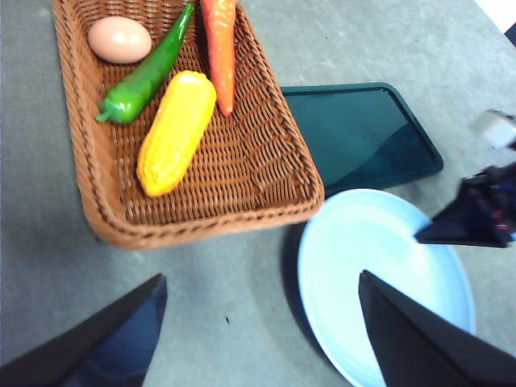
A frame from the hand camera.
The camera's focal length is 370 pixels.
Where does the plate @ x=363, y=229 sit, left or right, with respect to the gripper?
Right
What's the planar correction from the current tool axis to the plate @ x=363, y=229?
Right 4.3 inches / down 4.4 inches
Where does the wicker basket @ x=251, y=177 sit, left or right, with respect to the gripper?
Left
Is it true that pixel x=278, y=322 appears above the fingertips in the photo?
No
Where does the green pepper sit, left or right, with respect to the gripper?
Left
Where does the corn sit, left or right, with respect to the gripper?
Left
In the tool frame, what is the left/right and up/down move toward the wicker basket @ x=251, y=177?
Left 0.5 inches / down 1.8 inches
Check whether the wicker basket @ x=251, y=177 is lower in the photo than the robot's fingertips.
No
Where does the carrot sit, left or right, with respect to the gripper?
Left
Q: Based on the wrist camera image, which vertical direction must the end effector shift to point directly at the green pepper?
Up
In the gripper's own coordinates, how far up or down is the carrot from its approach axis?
Up 2.3 inches
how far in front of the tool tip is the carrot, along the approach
Around 12.0 inches
